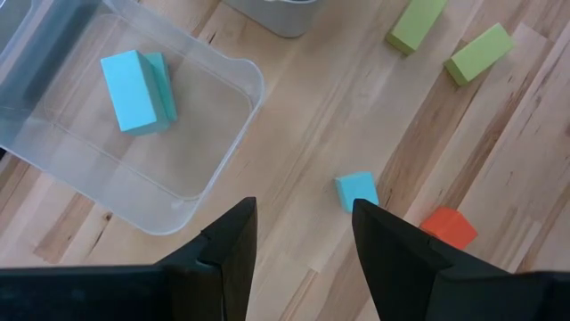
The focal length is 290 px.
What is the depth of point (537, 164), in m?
0.29
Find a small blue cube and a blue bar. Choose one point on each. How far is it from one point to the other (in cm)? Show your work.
Small blue cube: pixel (356, 189), depth ≈ 25.5 cm
Blue bar: pixel (136, 89), depth ≈ 22.2 cm
Gap across the image ≈ 19.5 cm
Depth gap = 25.5 - 22.2 = 3.3 cm
Total distance = sqrt(gap across the image^2 + depth gap^2) = sqrt(19.5^2 + 3.3^2) = 19.8 cm
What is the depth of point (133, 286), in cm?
3.5
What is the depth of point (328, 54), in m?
0.28
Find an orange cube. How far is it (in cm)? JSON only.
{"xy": [447, 226], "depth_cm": 25.9}
